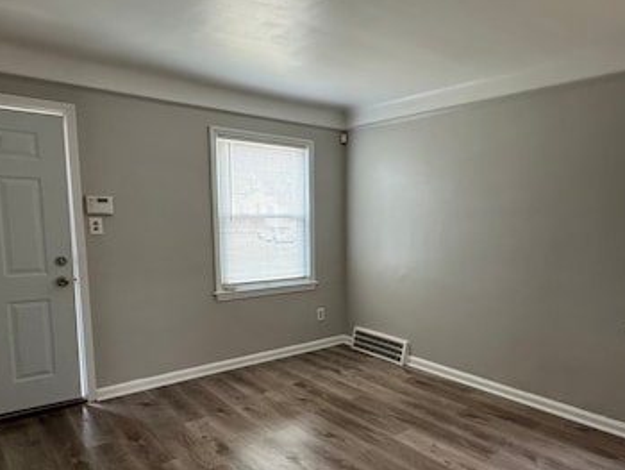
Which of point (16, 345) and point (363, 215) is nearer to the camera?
point (16, 345)

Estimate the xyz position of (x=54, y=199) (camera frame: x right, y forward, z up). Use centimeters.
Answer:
(-171, 349, 21)

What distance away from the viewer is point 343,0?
91.6 inches

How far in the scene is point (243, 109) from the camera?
4167mm

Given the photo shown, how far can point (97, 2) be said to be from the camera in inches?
101

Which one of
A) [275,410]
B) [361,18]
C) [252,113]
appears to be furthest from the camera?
[252,113]

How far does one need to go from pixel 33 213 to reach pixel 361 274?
2.75 meters

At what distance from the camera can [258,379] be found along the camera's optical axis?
12.9ft

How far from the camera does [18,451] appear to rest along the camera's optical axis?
291 centimetres

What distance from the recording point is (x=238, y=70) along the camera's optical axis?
11.7ft

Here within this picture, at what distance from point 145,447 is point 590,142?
339cm

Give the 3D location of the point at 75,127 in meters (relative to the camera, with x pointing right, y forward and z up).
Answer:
(-1.57, 3.54, 0.70)

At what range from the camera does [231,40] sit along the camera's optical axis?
9.71 feet

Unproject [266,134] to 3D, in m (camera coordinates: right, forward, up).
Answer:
(-0.36, 4.36, 0.88)

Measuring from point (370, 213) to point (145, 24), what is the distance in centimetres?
251

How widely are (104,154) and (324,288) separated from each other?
7.47 ft

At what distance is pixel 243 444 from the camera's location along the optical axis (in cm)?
282

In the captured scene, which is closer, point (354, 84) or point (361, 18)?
point (361, 18)

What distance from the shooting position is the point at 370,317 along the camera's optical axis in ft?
15.2

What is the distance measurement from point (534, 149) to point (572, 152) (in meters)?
0.28

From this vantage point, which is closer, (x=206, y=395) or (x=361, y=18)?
(x=361, y=18)

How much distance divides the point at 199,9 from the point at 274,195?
6.86ft

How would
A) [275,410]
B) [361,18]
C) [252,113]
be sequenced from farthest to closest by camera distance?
[252,113], [275,410], [361,18]
